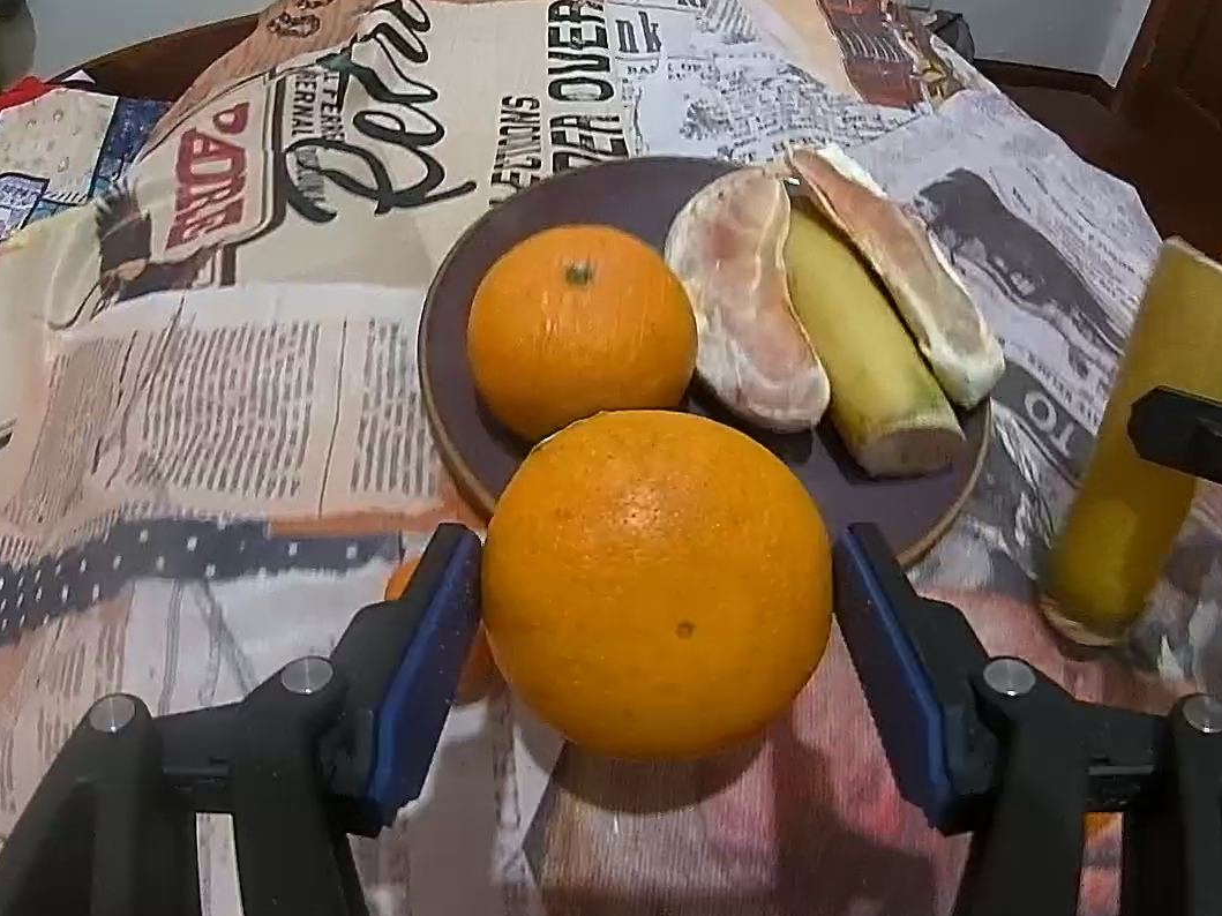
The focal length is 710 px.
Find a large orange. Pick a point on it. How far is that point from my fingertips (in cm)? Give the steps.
Where the fingertips would meet: pixel (661, 542), depth ≈ 13.1 cm
Large orange: pixel (657, 572), depth ≈ 10.0 cm
Ahead = object depth - fingertip depth = 10.0 - 13.1 = -3.1 cm
Right of the fingertips ≈ -0.1 cm
Down from the fingertips ≈ -0.3 cm
Total distance = √(ahead² + right² + down²) = √((-3.1)² + (-0.1)² + (-0.3)²) = 3.1 cm
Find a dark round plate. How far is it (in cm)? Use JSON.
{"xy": [637, 197], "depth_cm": 27.7}
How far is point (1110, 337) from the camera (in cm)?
28.4
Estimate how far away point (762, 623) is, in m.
0.102
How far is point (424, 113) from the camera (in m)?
0.382
